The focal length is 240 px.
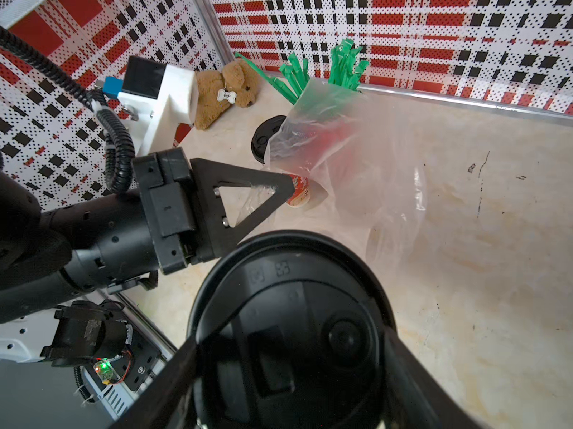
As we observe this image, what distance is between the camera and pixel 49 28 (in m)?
0.471

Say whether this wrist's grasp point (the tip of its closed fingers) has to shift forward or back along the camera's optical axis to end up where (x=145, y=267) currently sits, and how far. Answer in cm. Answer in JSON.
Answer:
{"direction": "forward", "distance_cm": 6.4}

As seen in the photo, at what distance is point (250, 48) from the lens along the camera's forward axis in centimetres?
77.3

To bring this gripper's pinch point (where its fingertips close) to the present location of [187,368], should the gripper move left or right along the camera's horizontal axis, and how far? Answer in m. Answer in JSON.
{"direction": "left", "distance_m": 0.032}

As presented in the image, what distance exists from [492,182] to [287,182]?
1.512ft

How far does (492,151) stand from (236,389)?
0.611 metres

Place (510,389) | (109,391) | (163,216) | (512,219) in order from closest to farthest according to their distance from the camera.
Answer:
(163,216)
(510,389)
(512,219)
(109,391)

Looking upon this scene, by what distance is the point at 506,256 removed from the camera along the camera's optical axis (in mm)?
396

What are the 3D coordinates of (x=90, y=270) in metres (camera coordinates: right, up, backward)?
(-0.120, -0.031, -0.146)

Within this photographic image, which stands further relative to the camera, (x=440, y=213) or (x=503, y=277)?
(x=440, y=213)

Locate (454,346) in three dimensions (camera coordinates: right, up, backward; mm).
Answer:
(249, -182, -361)

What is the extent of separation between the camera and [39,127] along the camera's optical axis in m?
0.509

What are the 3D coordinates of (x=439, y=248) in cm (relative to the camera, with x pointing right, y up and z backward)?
(26.8, -5.6, -42.6)

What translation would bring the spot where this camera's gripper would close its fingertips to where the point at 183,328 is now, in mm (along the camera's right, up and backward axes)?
(-203, -160, -379)

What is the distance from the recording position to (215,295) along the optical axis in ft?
0.311

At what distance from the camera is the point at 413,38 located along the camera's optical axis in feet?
1.759

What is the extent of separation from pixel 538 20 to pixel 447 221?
1.184ft

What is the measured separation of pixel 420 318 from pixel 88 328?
1.767 feet

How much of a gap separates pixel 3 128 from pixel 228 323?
0.683 meters

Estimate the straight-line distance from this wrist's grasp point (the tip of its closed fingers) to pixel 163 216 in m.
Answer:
0.094

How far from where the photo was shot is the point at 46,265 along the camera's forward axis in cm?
12.9

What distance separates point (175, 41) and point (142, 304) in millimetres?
672

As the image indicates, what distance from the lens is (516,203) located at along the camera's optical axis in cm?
42.8

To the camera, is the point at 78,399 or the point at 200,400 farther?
the point at 78,399

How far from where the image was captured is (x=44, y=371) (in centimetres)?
50.1

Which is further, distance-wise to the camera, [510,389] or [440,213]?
[440,213]

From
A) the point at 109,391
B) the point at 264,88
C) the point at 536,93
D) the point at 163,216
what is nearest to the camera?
the point at 163,216
